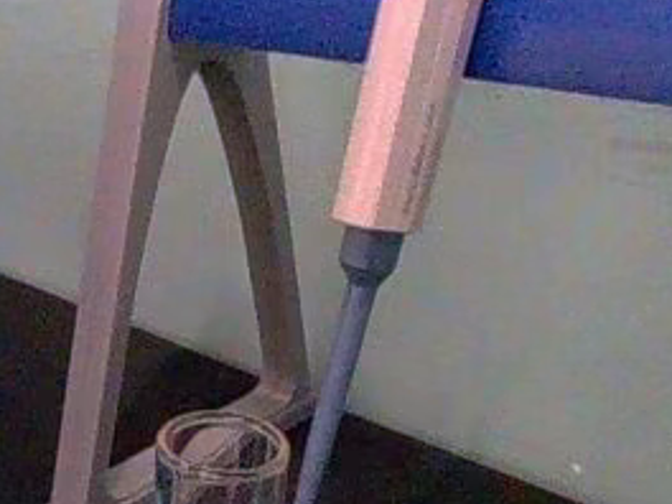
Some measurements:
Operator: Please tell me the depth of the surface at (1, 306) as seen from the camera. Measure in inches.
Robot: 24.8 inches.
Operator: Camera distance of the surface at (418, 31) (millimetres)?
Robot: 283 millimetres.
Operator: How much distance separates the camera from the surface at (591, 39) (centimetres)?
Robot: 28.7 centimetres.
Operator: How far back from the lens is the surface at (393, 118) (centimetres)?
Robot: 28.8 centimetres.
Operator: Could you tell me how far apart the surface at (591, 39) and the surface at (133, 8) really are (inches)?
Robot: 6.6 inches.
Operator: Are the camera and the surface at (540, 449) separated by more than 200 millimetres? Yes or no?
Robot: Yes.
